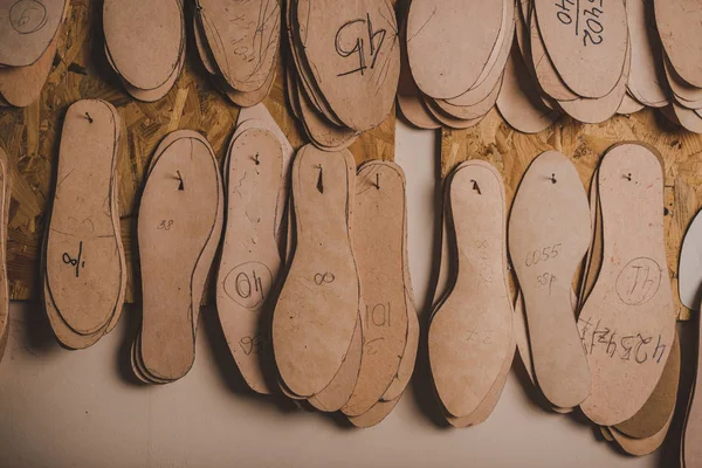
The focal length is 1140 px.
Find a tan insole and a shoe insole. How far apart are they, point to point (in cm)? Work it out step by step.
Tan insole: pixel (627, 288), depth ≈ 113.3 cm
Shoe insole: pixel (551, 273), depth ≈ 111.5 cm
Offset across the image ≈ 8.0 cm
Depth offset = 113.3 - 111.5 = 1.8 cm
Total distance = sqrt(offset across the image^2 + depth offset^2) = sqrt(8.0^2 + 1.8^2) = 8.2 cm
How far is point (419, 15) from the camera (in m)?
1.065
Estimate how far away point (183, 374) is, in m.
1.034
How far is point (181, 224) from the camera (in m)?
1.040
